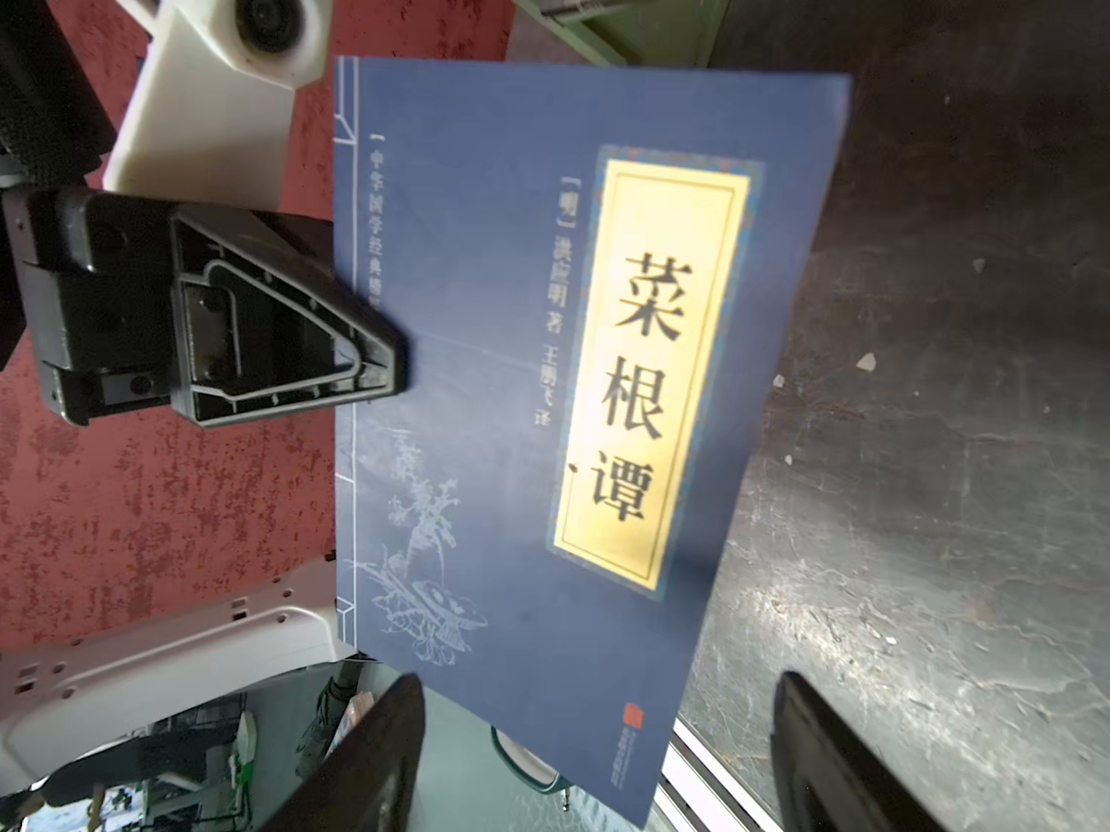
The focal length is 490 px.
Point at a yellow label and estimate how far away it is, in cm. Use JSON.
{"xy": [669, 214], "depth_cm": 10.1}
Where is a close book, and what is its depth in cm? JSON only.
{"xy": [577, 217], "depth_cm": 11.1}
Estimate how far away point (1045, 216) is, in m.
0.21
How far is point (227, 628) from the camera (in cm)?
32.5
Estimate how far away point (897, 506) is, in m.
0.24
